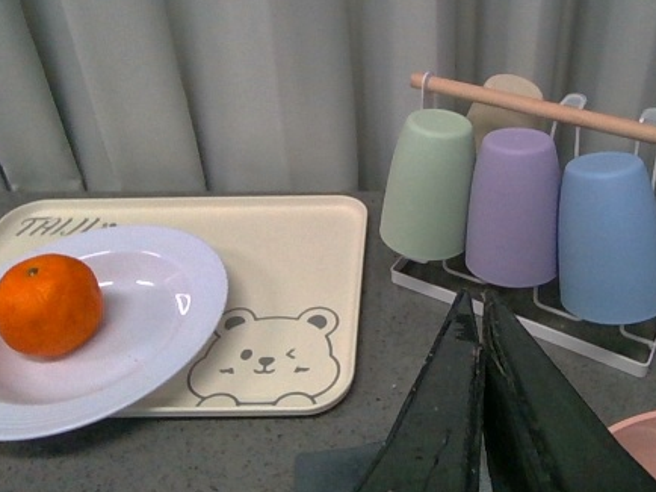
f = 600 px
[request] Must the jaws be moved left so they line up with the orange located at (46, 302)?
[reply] yes
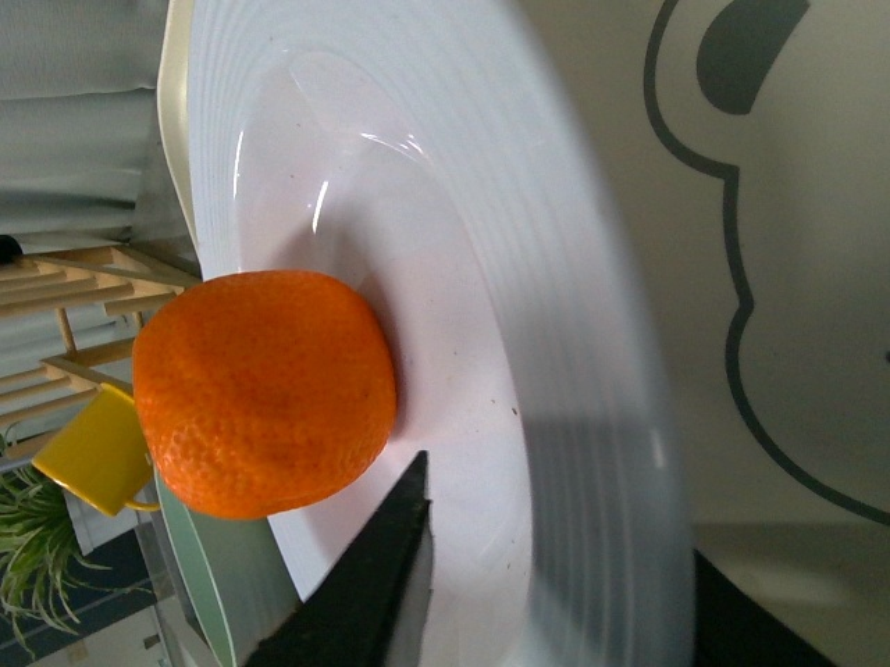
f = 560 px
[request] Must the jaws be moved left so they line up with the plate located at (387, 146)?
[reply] yes
